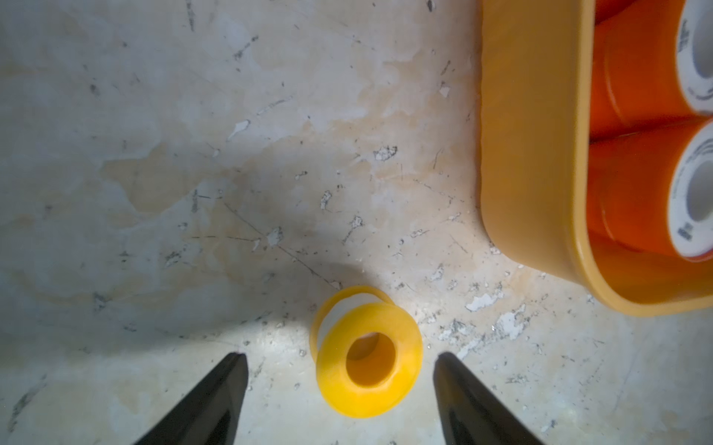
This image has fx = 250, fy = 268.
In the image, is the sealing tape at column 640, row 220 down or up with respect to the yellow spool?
up

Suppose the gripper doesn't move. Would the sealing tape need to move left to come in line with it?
yes

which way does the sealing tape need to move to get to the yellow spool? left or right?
left

